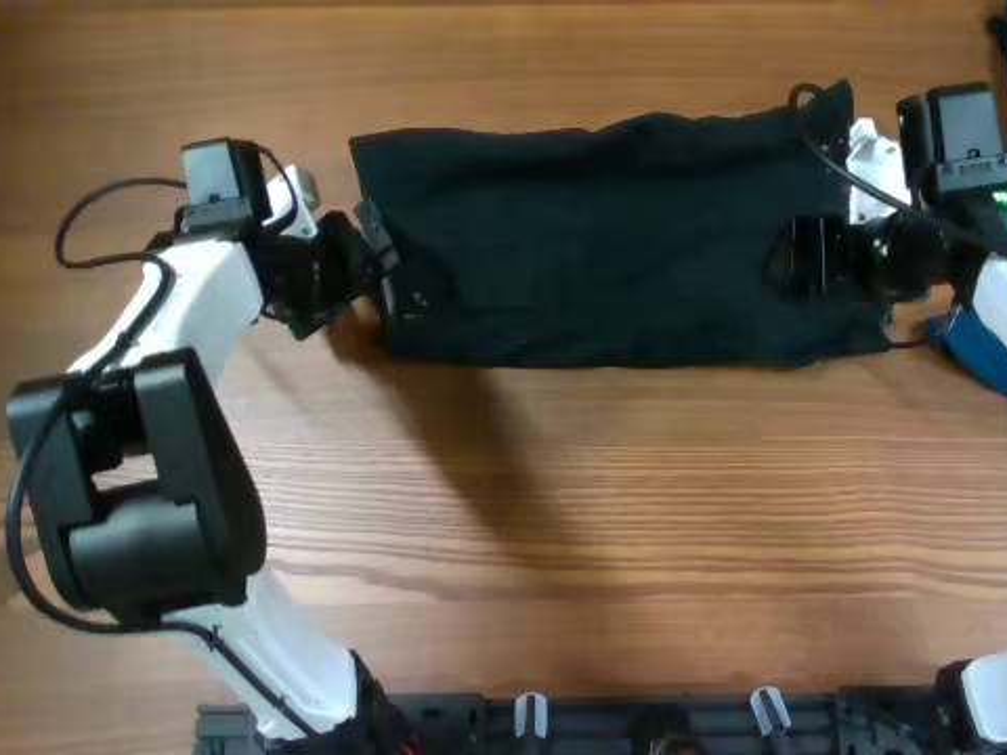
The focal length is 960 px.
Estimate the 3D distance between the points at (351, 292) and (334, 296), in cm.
1.6
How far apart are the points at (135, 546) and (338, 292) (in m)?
0.390
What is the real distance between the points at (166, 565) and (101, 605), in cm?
4.5
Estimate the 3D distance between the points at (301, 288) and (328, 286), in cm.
3.5
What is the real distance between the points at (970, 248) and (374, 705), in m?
0.517
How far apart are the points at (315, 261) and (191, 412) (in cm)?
34.6
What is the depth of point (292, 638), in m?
0.606
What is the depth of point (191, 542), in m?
0.480
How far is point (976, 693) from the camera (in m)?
0.670
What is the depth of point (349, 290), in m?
0.831
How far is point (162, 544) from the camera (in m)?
0.479
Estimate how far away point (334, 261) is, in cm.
82.5
